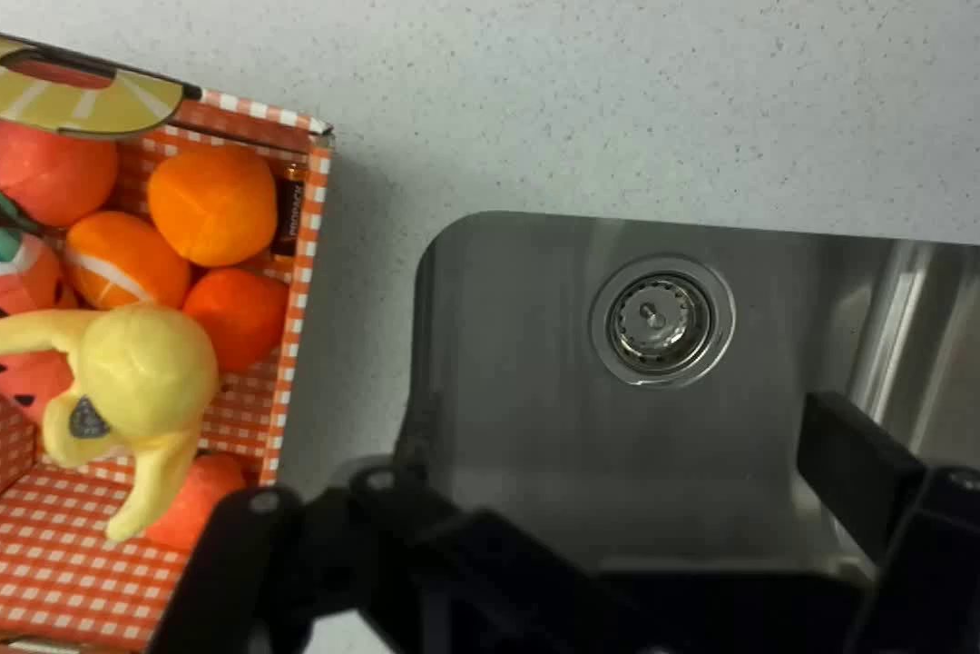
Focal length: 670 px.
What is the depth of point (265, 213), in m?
0.304
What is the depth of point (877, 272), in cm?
49.5
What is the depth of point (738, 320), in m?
0.529
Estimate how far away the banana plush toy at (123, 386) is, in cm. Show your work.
Actual size ≈ 7.5 cm
Endpoints: (42, 443), (205, 331)
Size in pixels = √((205 - 42)² + (443 - 331)²) = 198 px
Distance from the camera = focal length · actual size / size in pixels = 670 · 7.5 / 198 = 25.4 cm
